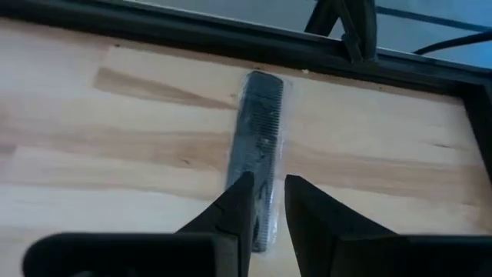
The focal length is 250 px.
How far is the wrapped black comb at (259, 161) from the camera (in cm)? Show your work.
Actual size ≈ 3.3 cm
Endpoints: (229, 159), (278, 163)
Apparent size = sqrt((278 - 229)^2 + (163 - 159)^2) = 49 px
Depth = focal length * actual size / apparent size = 250 * 3.3 / 49 = 16.8 cm
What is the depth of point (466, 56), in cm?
20.8
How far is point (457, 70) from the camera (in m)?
0.21
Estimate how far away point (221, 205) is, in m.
0.07
